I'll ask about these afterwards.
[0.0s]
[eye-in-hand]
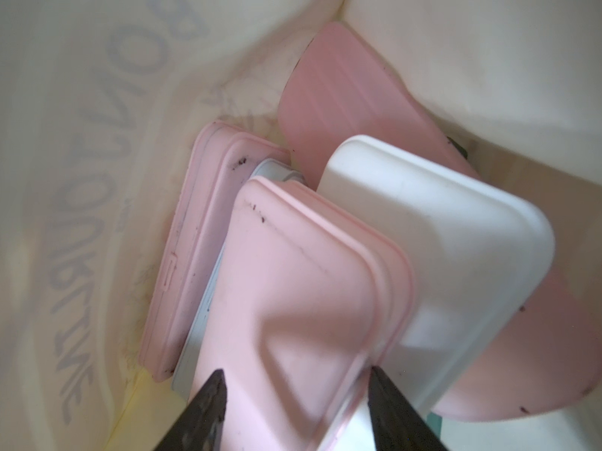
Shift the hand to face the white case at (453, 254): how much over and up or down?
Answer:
right 0.058 m, then up 0.041 m
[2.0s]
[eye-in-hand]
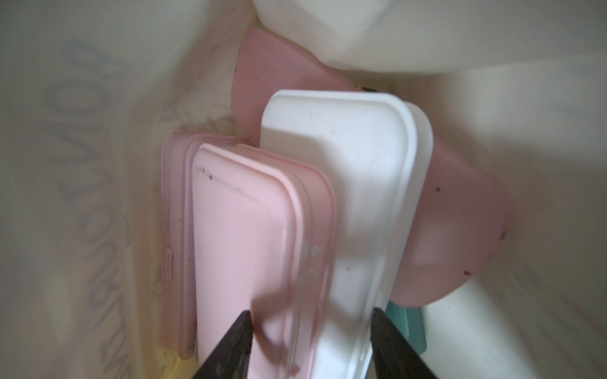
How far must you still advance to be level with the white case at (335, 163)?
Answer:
0.021 m
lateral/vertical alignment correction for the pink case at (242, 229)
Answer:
left 0.027 m, then up 0.036 m
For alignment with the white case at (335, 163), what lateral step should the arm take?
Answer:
right 0.011 m
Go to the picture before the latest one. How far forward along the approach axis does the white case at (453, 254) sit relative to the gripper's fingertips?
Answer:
0.016 m
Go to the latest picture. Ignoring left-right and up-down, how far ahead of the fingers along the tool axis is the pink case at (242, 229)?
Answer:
0.011 m
